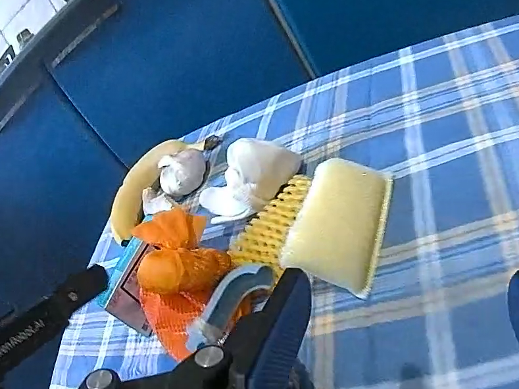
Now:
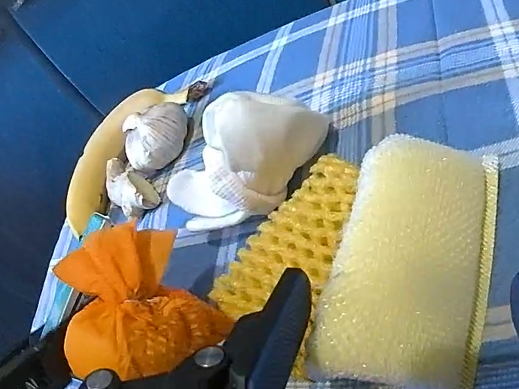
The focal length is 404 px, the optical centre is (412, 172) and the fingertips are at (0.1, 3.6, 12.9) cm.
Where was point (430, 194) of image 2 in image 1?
[350, 192]
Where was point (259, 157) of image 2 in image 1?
[259, 176]
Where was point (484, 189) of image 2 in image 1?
[383, 189]
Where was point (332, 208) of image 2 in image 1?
[299, 202]
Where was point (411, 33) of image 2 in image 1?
[355, 102]
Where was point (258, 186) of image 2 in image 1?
[258, 193]
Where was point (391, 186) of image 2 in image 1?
[327, 188]
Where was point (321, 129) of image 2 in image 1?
[296, 162]
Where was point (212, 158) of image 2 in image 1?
[232, 176]
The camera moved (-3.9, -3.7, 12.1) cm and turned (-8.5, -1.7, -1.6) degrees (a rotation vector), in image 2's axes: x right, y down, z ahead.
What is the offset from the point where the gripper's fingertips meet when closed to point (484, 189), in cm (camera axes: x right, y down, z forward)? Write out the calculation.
In image 1: (383, 189)
Lens distortion: small
Corrected for the turn = (383, 189) rotated by (8.5, 1.7, 1.6) degrees = (395, 128)
Shift in x = 395 - 484 = -89 px
Pixels from centre = 395 - 412 = -17 px
Depth = (focal length × move right - pixels from centre × move ahead) / shift = (404 × (-3.9) - (-17) × 12.1) / (-89) = (-1575.6 - (-205.7)) / (-89) = -1369.9 / (-89) = 15.4 cm
Right of the camera = (x - centre x) × depth / focal length = (484 - 412) × 15.4 / 404 = 2.7 cm
Down from the camera = (y - centre y) × depth / focal length = (189 - 172) × 15.4 / 404 = 0.6 cm
Offset = (right, down, depth) - fingertips = (2.7, 0.6, 15.4) - (0.1, 3.6, 12.9) = (2.6, -3.0, 2.5) cm
Between the fingers? no
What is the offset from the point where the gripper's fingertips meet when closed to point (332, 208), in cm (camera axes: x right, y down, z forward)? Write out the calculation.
In image 1: (299, 202)
Lens distortion: small
Corrected for the turn = (299, 202) rotated by (8.5, 1.7, 1.6) degrees = (312, 139)
Shift in y = 139 - 208 = -69 px
Pixels from centre = 139 - 172 = -33 px
Depth = (focal length × move down - pixels from centre × move ahead) / shift = (404 × (-3.7) - (-33) × 12.1) / (-69) = (-1494.8 - (-399.3)) / (-69) = -1095.5 / (-69) = 15.9 cm
Right of the camera = (x - centre x) × depth / focal length = (332 - 412) × 15.9 / 404 = -3.1 cm
Down from the camera = (y - centre y) × depth / focal length = (208 - 172) × 15.9 / 404 = 1.4 cm
Offset = (right, down, depth) - fingertips = (-3.1, 1.4, 15.9) - (0.1, 3.6, 12.9) = (-3.2, -2.2, 3.0) cm
Between the fingers? no
